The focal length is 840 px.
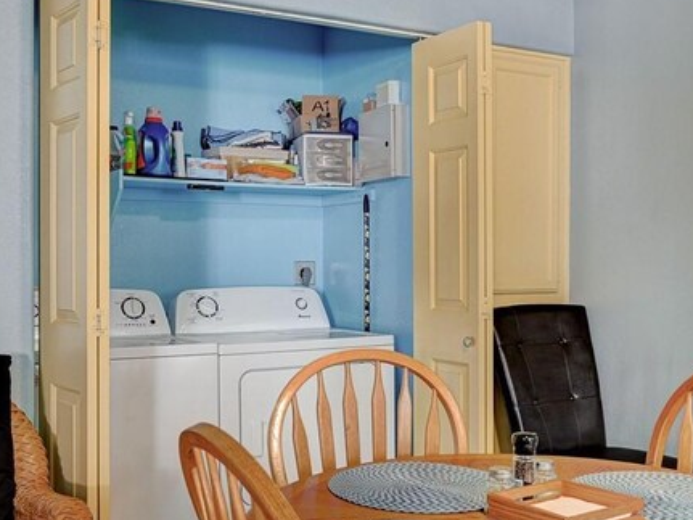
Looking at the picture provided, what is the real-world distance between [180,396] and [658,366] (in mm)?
1868

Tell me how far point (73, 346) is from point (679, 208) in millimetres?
2277

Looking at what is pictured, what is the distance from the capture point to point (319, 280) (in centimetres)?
411

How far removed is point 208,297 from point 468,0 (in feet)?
5.44

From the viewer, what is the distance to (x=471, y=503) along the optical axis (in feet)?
5.34

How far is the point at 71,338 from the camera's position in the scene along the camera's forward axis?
7.96ft

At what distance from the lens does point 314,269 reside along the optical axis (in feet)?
13.4

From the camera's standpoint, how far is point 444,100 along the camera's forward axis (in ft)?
10.5

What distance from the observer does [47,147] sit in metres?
2.61

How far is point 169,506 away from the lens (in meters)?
2.90

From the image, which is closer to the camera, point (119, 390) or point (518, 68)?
point (119, 390)

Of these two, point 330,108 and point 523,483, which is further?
point 330,108

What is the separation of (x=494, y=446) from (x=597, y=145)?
1355mm

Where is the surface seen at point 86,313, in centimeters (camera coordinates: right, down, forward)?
(-73, 15, 233)

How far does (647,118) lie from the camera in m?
3.41

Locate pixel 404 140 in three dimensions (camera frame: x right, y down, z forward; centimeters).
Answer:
(24, -49, 346)

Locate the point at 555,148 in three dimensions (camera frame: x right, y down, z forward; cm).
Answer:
(93, -49, 375)

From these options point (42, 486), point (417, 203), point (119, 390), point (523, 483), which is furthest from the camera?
point (417, 203)

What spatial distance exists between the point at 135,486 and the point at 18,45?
1481 millimetres

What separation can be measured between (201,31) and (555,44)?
1593mm

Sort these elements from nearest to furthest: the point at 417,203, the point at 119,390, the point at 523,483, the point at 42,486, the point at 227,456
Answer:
the point at 227,456, the point at 523,483, the point at 42,486, the point at 119,390, the point at 417,203

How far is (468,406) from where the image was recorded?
3.09 m

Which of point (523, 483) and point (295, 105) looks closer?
point (523, 483)
